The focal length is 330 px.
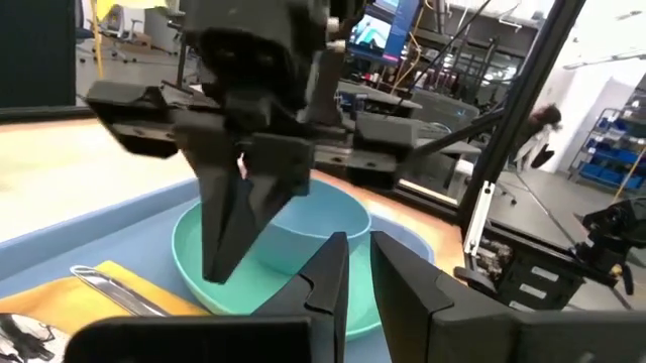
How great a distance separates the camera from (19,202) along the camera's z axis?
0.352 meters

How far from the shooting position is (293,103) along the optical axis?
186 mm

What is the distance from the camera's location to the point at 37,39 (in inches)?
78.69

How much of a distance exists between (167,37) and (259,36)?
5933 millimetres

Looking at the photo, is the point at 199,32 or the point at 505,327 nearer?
the point at 505,327

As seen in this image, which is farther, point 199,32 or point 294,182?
point 294,182

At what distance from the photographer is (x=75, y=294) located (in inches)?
9.85

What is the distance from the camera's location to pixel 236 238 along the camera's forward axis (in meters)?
0.169

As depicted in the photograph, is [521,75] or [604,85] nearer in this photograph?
[521,75]

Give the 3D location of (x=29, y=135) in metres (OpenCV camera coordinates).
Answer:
(-0.453, -0.076, 0.495)

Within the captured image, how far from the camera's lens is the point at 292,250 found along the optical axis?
320mm

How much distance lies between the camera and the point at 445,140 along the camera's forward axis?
637 mm

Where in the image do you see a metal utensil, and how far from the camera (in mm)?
[111,287], 272 mm

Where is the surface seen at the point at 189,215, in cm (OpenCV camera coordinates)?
(-15.0, 3.3, 36.0)

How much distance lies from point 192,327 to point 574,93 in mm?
6333

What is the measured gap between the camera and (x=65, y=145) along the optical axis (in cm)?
50.0

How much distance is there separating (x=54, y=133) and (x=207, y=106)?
50.6cm

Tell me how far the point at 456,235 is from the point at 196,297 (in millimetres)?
492
